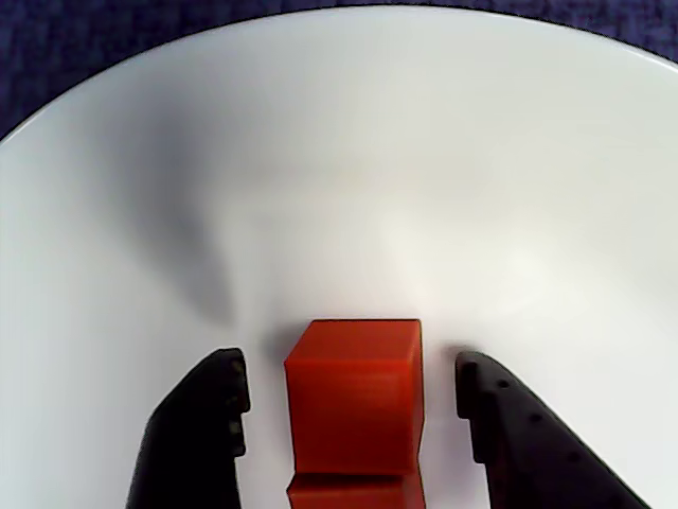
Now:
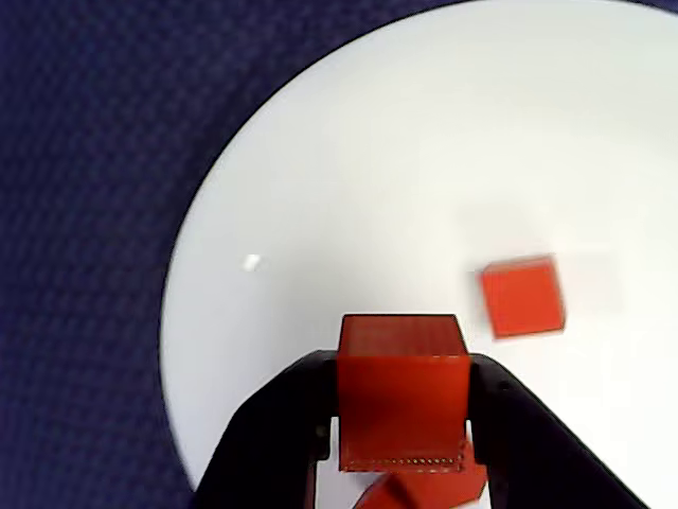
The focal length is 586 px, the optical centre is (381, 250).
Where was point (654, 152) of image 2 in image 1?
[616, 249]
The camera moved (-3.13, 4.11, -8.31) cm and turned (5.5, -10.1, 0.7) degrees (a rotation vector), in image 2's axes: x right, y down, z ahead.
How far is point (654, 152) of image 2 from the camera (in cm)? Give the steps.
Same point in image 1: (616, 249)
Lens distortion: too large to triangulate
Depth by eye ≈ 17.2 cm
